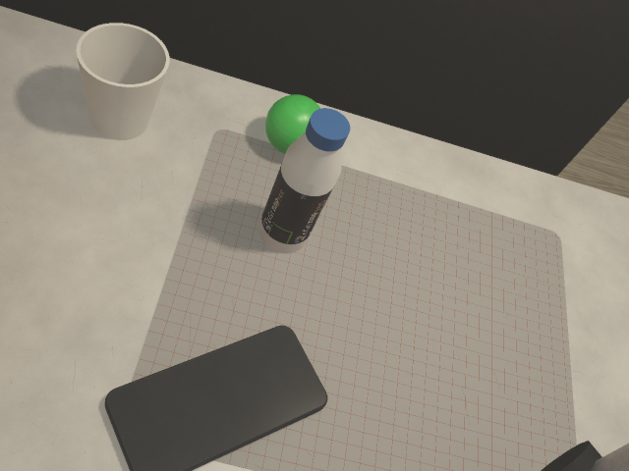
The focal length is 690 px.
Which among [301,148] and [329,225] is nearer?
[301,148]

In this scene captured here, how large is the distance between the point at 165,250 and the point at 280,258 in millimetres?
97

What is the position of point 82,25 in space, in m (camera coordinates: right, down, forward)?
(-0.315, -0.285, 0.933)

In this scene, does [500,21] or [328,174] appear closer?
[328,174]

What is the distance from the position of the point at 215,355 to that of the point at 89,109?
0.797 ft

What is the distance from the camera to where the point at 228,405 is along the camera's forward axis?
500 mm

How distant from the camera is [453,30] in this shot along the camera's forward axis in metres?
0.863

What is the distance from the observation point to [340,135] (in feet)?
1.606

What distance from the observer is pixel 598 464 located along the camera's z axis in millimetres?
409

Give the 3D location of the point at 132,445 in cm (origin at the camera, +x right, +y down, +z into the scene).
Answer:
(-12.4, 14.3, 46.7)

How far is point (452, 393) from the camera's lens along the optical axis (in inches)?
22.30

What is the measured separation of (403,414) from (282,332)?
0.379 feet

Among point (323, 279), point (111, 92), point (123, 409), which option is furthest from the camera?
point (323, 279)

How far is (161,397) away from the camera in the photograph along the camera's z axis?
490 mm

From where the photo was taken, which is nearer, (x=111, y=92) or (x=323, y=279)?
(x=111, y=92)

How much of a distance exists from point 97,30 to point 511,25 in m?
0.510

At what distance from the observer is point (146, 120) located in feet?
1.997

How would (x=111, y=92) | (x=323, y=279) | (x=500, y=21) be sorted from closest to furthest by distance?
(x=111, y=92) → (x=323, y=279) → (x=500, y=21)

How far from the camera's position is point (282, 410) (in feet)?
1.672

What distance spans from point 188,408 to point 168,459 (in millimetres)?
38

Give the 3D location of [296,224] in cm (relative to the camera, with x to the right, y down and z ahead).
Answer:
(-1.5, -0.9, 55.9)

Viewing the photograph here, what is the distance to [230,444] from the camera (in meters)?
0.486

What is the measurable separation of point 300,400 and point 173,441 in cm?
9.8
